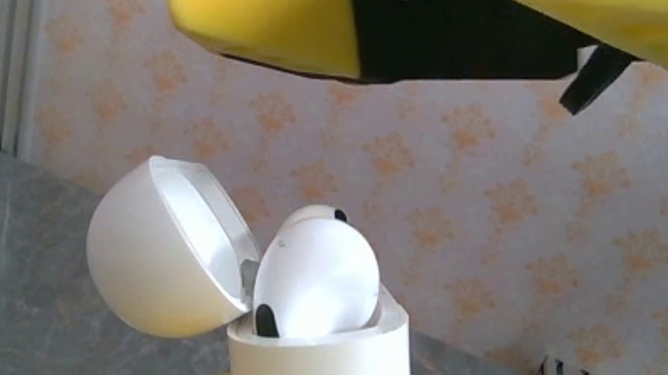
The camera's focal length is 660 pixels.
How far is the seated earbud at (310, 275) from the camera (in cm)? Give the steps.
True size: about 1.4 cm
Edges: (258, 275), (377, 275)
Size in the image = 377 - 258 = 119 px
Depth = focal length * true size / size in the image = 660 * 1.4 / 119 = 7.8 cm
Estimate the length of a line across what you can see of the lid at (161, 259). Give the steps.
True size: about 1.9 cm
Edges: (103, 298), (236, 210)
Size in the image = sqrt((236 - 103)^2 + (298 - 210)^2) = 159 px
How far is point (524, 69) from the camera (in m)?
0.17
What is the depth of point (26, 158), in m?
0.87
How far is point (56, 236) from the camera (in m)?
0.69
